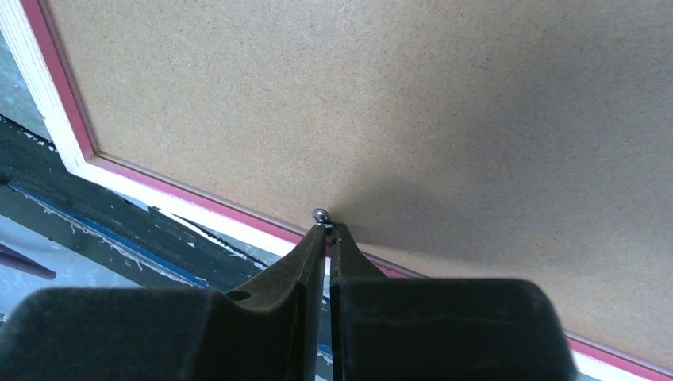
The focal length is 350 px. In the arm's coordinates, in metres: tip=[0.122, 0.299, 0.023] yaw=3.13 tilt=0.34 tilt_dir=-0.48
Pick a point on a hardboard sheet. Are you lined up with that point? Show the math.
Hardboard sheet: at (456, 119)
Where the gripper would land: (333, 223)
Gap right in the picture ~ 0.041 m
Gap up in the picture ~ 0.059 m
Picture right, in the arm's axes = (cos(yaw), sin(yaw)) = (cos(3.13), sin(3.13)) = (-1.000, 0.012)
Picture up, in the arm's axes = (-sin(yaw), cos(yaw)) = (-0.012, -1.000)
Move = gap right * picture right + gap up * picture up = 0.041 * (-1.000, 0.012) + 0.059 * (-0.012, -1.000) = (-0.042, -0.059) m
New position = tip + move = (0.122, 0.299) + (-0.042, -0.059) = (0.080, 0.240) m
Length of the move = sqrt((-0.042)**2 + (-0.059)**2) = 0.072 m
Lined up (within 0.02 m)? 0.072 >= 0.02, so no
